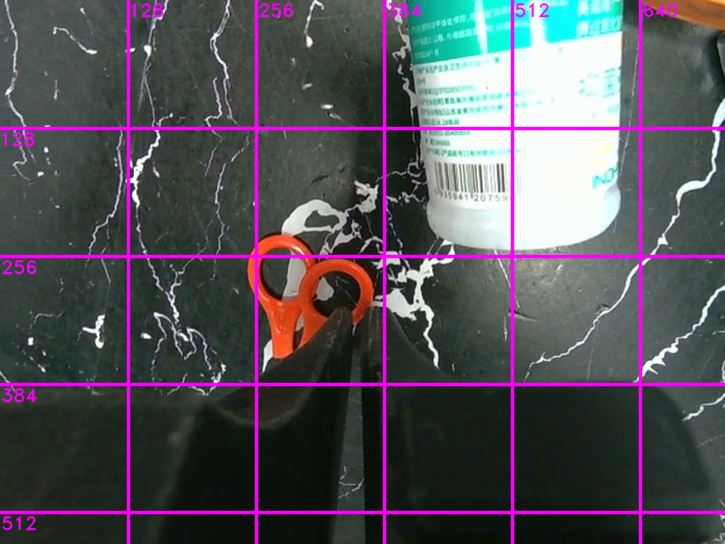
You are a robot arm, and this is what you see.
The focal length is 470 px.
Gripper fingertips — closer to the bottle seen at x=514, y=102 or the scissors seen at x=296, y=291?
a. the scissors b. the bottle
a.
